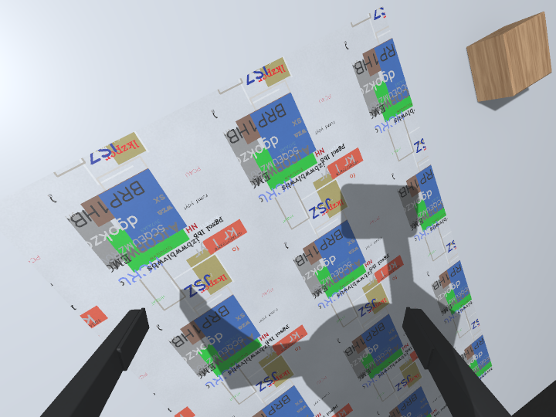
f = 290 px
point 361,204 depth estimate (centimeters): 17
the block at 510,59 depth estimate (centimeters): 16
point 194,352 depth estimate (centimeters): 16
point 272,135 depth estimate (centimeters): 15
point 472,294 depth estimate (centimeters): 22
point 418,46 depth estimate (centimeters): 16
